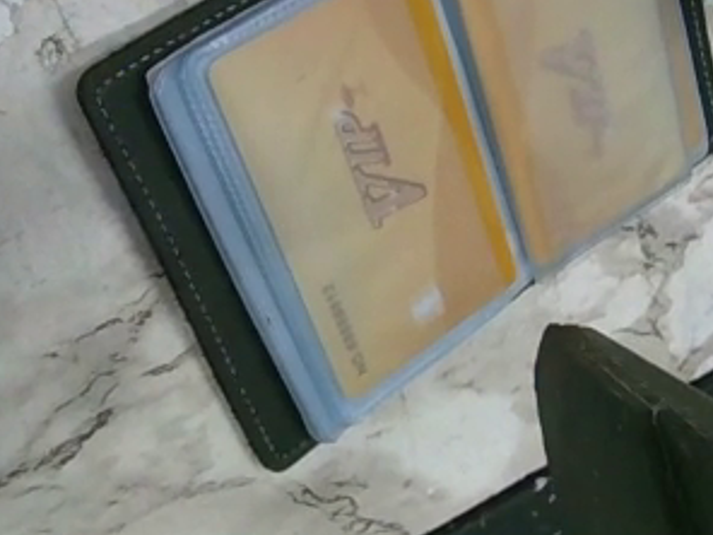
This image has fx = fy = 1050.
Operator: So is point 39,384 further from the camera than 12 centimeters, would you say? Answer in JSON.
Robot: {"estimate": true}
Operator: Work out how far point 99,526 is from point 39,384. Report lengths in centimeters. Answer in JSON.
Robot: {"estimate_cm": 3.7}
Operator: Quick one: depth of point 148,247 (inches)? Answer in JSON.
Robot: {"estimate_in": 8.3}
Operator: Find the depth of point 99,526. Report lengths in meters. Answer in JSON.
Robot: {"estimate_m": 0.224}
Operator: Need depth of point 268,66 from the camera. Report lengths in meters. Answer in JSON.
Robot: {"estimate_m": 0.205}
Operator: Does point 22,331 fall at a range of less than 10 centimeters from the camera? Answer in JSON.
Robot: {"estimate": false}
